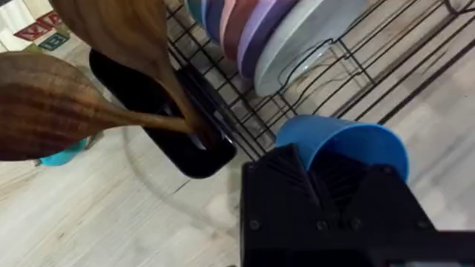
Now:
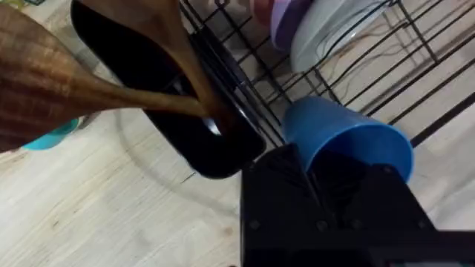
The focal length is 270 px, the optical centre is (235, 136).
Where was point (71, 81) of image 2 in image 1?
[95, 106]
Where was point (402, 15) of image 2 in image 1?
[344, 49]
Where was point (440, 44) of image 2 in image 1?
[377, 71]
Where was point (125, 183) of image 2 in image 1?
[123, 196]
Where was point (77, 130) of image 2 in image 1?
[84, 150]
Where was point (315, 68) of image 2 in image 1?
[279, 92]
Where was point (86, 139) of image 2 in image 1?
[90, 158]
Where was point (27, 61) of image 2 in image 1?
[68, 93]
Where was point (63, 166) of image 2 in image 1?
[69, 183]
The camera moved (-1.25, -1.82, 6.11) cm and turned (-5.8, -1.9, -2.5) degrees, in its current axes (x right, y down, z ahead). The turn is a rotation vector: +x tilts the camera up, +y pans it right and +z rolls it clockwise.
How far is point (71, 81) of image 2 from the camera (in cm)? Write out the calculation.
Match in image 1: (95, 106)
Lens distortion: small
Corrected for the turn = (95, 106) rotated by (5.8, 1.9, 2.5) degrees = (106, 73)
Parallax in x = 106 - 71 = 35 px
Pixels from centre = 106 - 235 = -129 px
Depth = (focal length * move right - pixels from centre * move ahead) / parallax = (270 * (-1.25) - (-129) * 6.11) / 35 = (-337.5 - (-788.19)) / 35 = 450.69 / 35 = 12.9 cm
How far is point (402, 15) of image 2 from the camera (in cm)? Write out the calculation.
Match in image 1: (344, 49)
Lens distortion: small
Corrected for the turn = (344, 49) rotated by (5.8, 1.9, 2.5) degrees = (364, 22)
Parallax in x = 364 - 402 = -38 px
Pixels from centre = 364 - 235 = 129 px
Depth = (focal length * move right - pixels from centre * move ahead) / parallax = (270 * (-1.25) - 129 * 6.11) / (-38) = (-337.5 - 788.19) / (-38) = -1125.69 / (-38) = 29.6 cm
